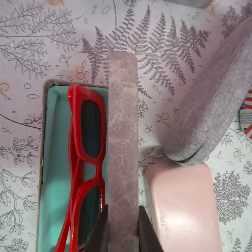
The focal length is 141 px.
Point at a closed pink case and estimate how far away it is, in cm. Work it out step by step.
Position in the image: (182, 207)
Opposite edges: (150, 210), (215, 202)
Apparent span = sqrt((215 - 150)^2 + (210 - 202)^2) = 65 px
True span: about 6.9 cm
Depth = focal length * true span / apparent span = 141 * 6.9 / 65 = 15.0 cm
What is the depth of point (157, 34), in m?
0.168
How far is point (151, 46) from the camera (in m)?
0.167
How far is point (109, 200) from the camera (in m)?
0.077
